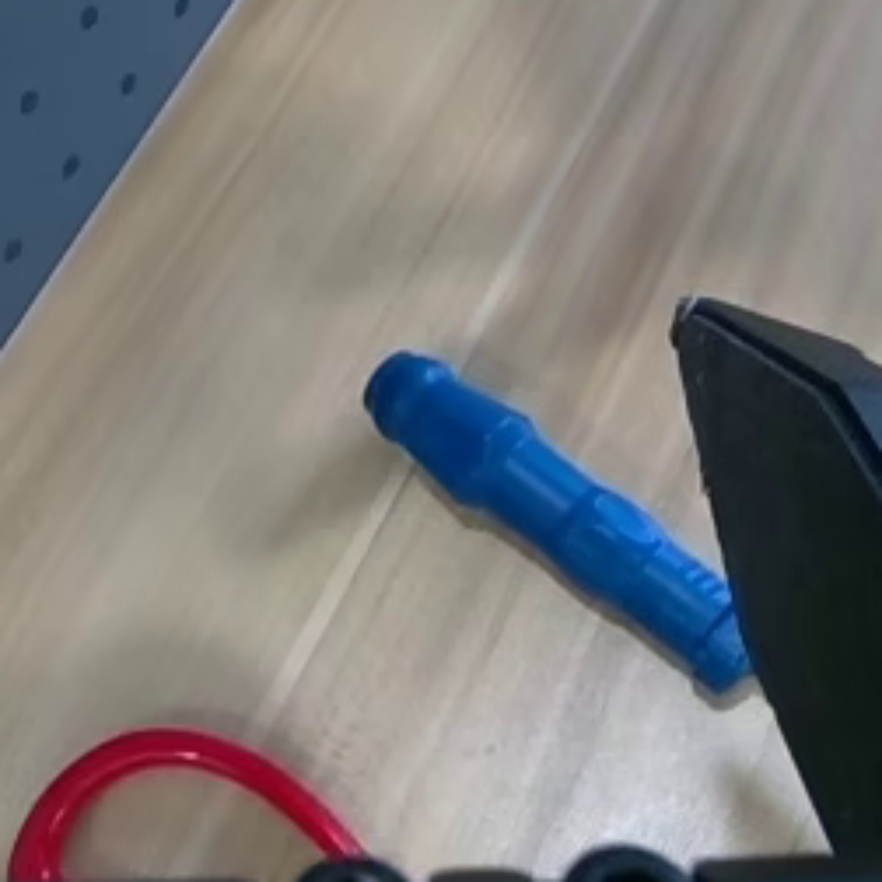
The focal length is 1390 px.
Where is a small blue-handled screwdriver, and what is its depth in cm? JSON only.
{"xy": [481, 446], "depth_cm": 25.4}
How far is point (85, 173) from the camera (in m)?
0.314
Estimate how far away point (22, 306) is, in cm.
31.1
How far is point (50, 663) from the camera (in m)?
0.277
